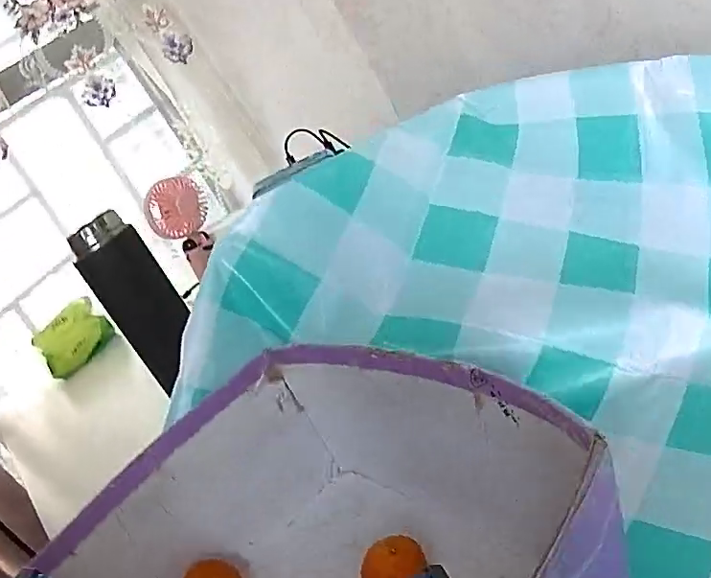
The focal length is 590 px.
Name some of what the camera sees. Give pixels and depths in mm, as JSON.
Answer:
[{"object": "purple-rimmed cardboard box", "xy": [584, 559], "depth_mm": 181}]

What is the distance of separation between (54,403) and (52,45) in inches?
25.93

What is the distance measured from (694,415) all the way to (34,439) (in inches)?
30.95

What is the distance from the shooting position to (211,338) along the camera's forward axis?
15.59 inches

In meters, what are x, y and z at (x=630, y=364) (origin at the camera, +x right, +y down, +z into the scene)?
(0.192, 0.041, 0.377)

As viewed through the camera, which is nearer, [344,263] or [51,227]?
[344,263]

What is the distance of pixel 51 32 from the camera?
36.07 inches

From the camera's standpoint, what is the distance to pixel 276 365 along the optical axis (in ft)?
1.241

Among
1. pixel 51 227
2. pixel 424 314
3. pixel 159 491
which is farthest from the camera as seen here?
pixel 51 227

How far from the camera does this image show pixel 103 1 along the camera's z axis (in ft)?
3.117

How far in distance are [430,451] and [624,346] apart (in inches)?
6.41

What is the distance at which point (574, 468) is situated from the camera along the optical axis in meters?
0.226

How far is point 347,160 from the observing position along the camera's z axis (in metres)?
0.455

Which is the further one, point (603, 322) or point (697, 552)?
point (603, 322)

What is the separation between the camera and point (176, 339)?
52.5cm

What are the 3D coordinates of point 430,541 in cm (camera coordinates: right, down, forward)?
(5.0, 14.8, 33.1)

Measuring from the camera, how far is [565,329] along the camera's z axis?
38.3cm

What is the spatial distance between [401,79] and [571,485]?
2.412 ft
